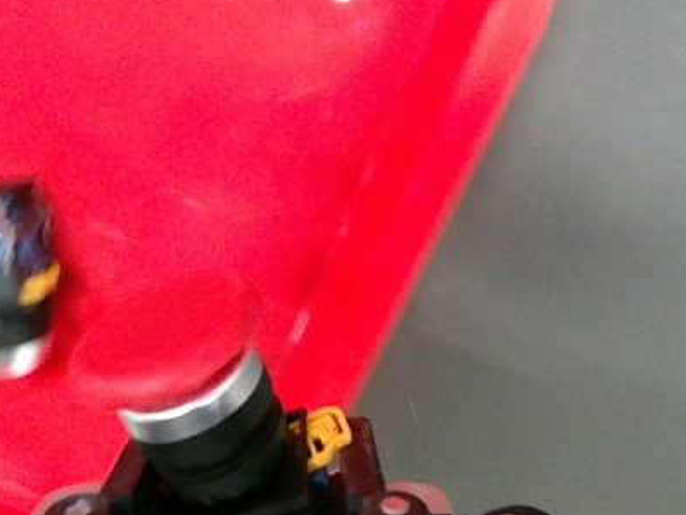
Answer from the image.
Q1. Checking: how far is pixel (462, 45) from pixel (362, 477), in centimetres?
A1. 12.9 cm

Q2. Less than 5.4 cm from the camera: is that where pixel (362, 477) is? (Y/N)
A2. N

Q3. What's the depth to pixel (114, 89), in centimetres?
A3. 22.3 cm

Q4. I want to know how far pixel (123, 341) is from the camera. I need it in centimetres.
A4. 12.8 cm

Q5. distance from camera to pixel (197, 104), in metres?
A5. 0.224 m

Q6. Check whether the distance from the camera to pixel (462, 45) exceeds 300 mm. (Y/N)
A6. N

